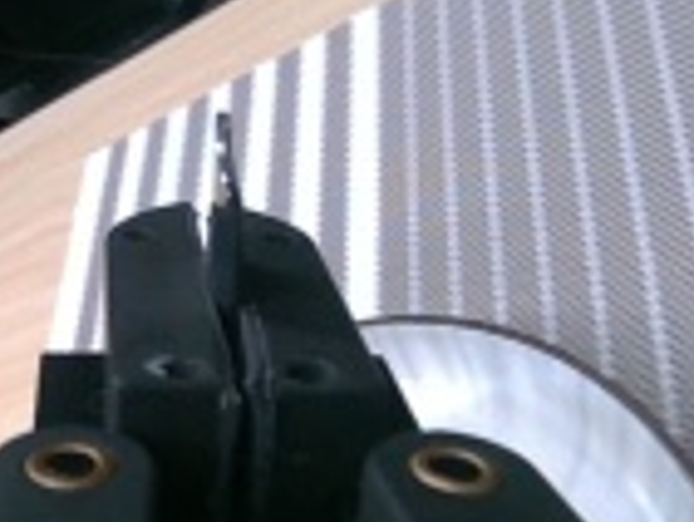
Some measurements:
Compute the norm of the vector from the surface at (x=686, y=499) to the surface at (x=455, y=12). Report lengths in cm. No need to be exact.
20 cm.
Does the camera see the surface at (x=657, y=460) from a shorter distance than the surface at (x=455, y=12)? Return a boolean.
True
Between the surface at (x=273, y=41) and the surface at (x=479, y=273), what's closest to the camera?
The surface at (x=479, y=273).
